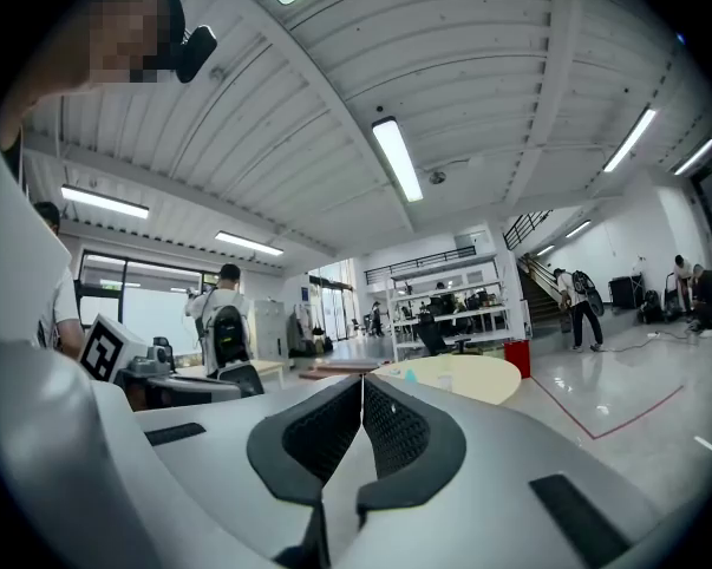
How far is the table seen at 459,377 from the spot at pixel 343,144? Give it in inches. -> 87
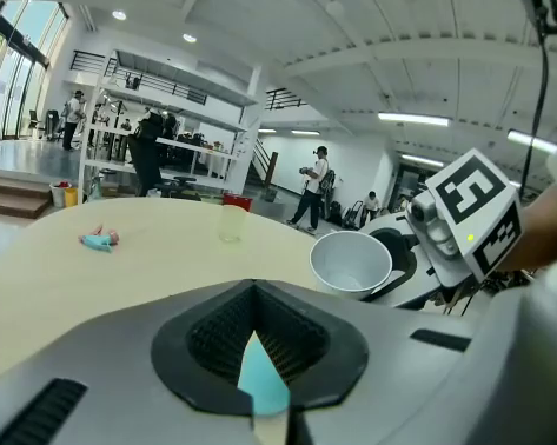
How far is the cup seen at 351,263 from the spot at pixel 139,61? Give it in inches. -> 98
